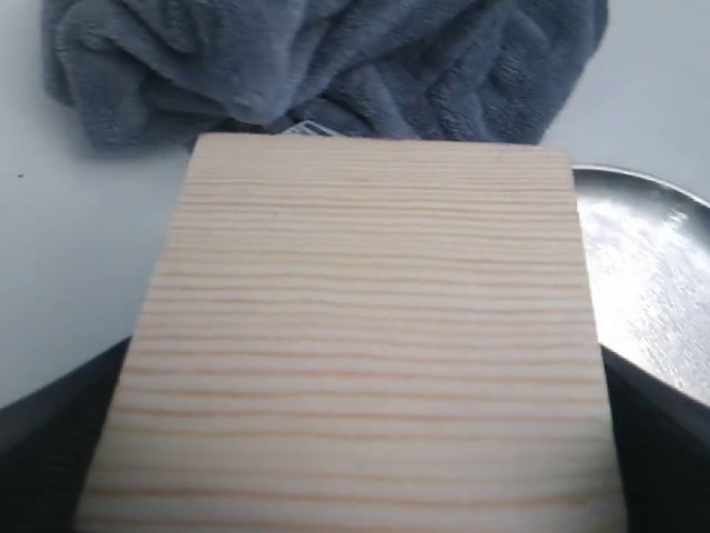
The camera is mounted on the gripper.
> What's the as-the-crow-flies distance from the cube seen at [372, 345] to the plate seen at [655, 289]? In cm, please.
about 29.7 centimetres
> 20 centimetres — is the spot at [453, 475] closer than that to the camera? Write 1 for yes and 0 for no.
1
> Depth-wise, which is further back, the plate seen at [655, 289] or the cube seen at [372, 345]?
the plate
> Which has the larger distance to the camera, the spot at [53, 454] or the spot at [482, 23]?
the spot at [482, 23]
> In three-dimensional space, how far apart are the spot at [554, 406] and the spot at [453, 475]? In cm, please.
about 1.9 centimetres
